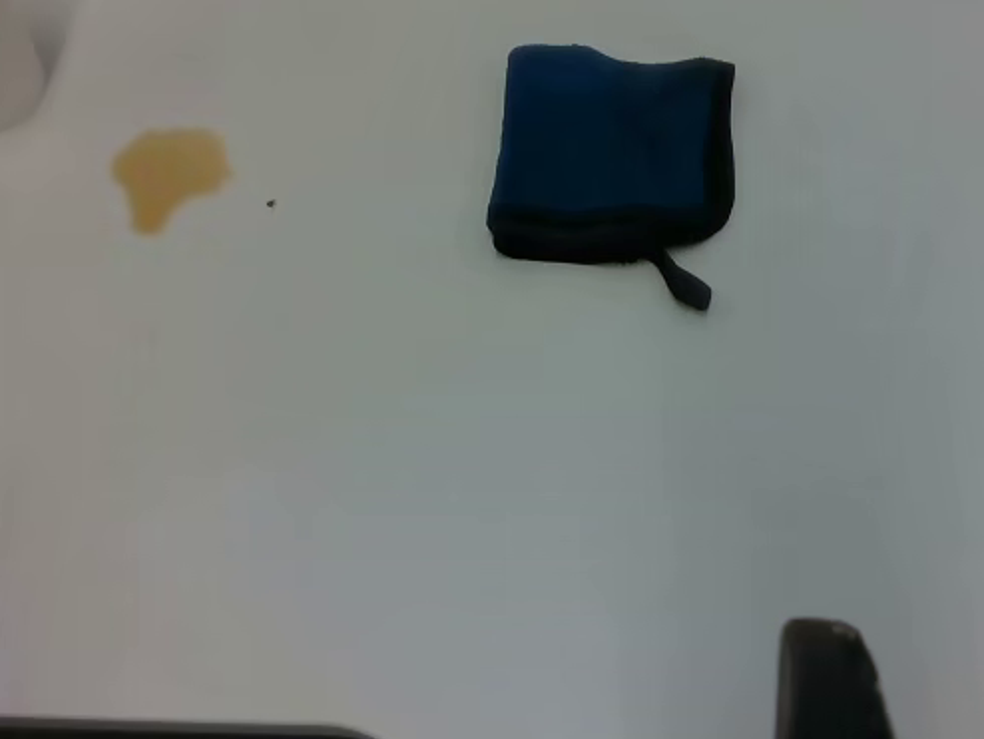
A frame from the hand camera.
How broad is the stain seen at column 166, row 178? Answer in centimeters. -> 5.4cm
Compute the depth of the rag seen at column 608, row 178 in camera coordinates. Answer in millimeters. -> 559mm
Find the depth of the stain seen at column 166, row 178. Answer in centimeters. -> 58.2cm
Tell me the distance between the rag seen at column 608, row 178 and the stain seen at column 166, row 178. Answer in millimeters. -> 212mm
